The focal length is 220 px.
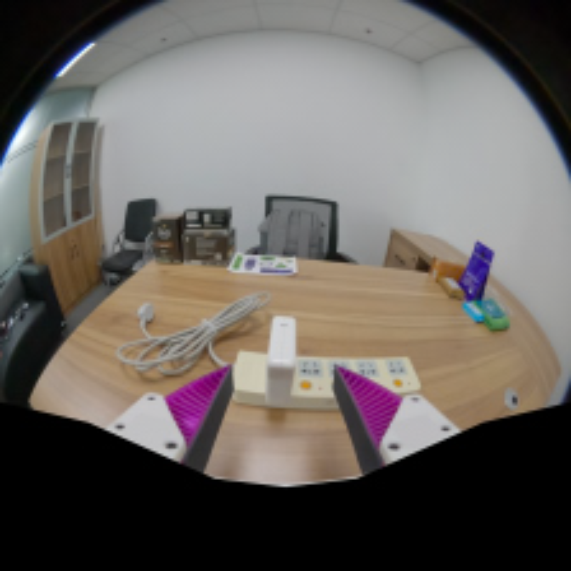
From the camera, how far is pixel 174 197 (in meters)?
1.612

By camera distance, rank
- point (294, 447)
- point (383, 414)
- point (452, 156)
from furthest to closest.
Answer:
1. point (452, 156)
2. point (294, 447)
3. point (383, 414)

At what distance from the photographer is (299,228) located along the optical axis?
3.542 ft

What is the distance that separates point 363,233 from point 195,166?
4.902 ft

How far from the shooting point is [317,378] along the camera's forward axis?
0.891 ft

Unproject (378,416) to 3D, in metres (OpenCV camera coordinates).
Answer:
(0.044, 0.063, 0.085)

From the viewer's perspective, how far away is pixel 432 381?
0.294 m

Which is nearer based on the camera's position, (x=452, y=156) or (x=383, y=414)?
(x=383, y=414)

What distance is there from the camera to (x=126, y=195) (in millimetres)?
1568

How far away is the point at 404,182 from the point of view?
5.064ft

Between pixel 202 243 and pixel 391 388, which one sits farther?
pixel 202 243

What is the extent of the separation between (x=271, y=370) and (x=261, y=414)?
0.102 meters

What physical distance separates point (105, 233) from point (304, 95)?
2308 millimetres

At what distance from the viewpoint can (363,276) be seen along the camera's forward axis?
643 mm

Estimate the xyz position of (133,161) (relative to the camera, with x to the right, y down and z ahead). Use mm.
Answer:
(-1388, -1121, 1424)

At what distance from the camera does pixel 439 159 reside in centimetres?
124.2

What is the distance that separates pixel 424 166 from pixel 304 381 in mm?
2039

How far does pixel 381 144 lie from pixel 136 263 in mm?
2160

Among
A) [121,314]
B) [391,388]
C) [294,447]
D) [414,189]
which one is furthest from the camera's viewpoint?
[414,189]

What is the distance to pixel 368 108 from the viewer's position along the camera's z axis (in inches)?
49.21

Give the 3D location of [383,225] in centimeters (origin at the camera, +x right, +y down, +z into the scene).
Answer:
(83.3, -50.4, 173.1)

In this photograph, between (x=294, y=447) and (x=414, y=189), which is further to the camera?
(x=414, y=189)

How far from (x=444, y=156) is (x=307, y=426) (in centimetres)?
194.2
